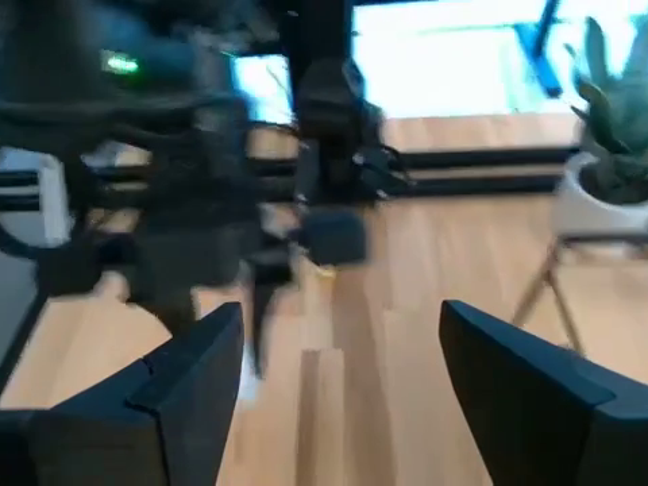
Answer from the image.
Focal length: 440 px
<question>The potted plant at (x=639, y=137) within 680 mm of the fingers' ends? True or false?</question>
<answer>true</answer>
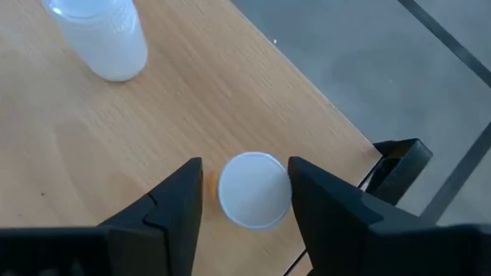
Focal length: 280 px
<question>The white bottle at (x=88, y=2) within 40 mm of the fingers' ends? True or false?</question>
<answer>false</answer>
